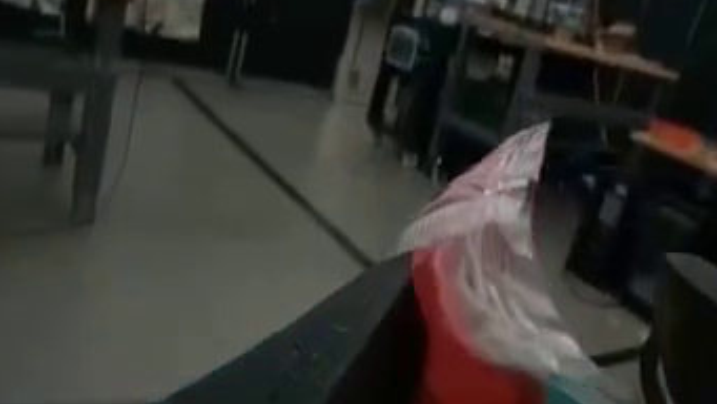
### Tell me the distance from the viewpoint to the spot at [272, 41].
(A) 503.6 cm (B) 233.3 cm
(A) 503.6 cm

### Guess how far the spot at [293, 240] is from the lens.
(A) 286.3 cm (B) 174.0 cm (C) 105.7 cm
(A) 286.3 cm

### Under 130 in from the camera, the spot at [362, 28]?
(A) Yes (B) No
(B) No

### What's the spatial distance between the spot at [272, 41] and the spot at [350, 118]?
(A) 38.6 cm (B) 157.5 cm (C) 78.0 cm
(C) 78.0 cm

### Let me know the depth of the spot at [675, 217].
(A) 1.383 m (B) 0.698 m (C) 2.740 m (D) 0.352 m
(C) 2.740 m

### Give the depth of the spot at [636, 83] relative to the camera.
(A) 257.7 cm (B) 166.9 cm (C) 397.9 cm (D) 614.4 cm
(C) 397.9 cm

